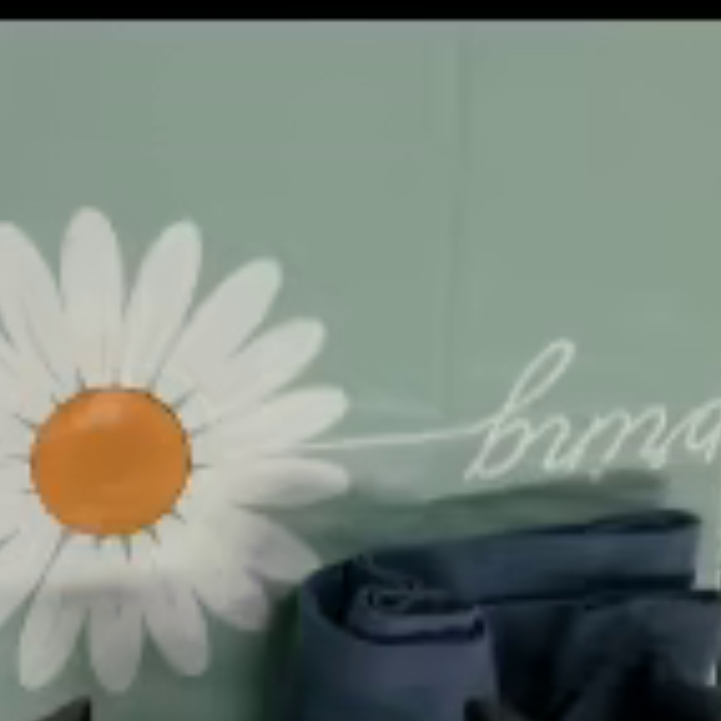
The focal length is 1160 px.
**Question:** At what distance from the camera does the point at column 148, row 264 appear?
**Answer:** around 10.7 inches

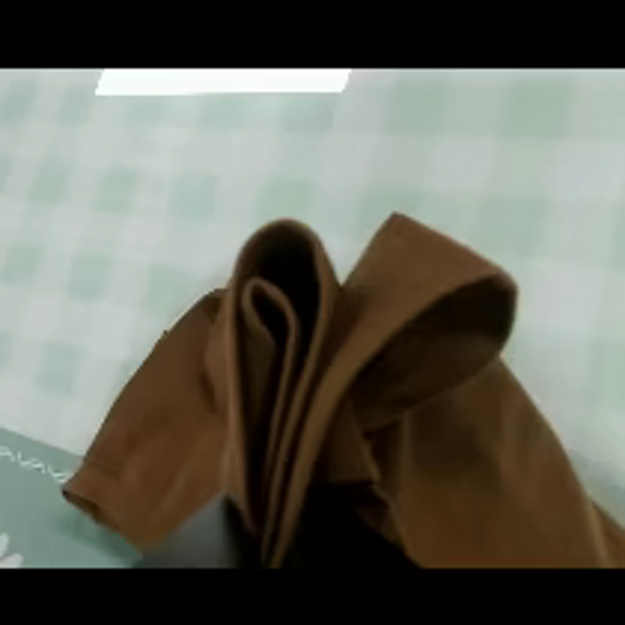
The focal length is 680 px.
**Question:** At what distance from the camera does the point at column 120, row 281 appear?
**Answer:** around 21.1 inches

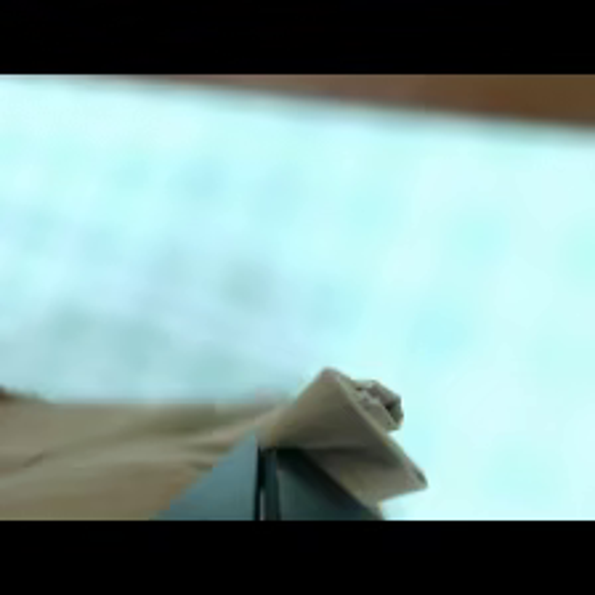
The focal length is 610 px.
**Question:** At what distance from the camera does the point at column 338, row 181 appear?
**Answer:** around 18.5 inches

